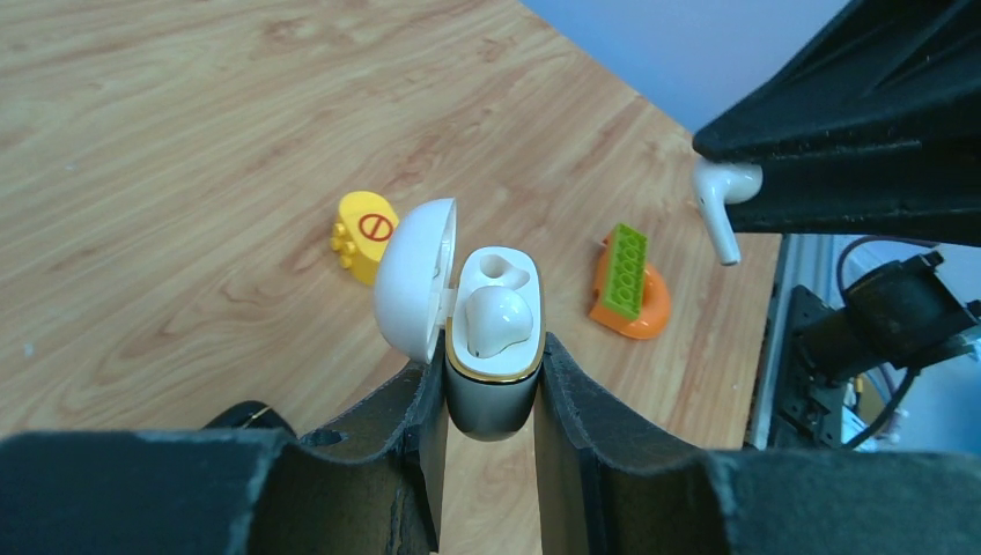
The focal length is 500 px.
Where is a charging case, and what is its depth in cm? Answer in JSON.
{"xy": [420, 305], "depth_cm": 10.2}
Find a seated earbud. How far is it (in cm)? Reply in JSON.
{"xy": [499, 312], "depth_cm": 10.8}
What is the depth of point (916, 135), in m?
0.108
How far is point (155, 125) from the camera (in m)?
0.355
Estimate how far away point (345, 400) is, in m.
0.305
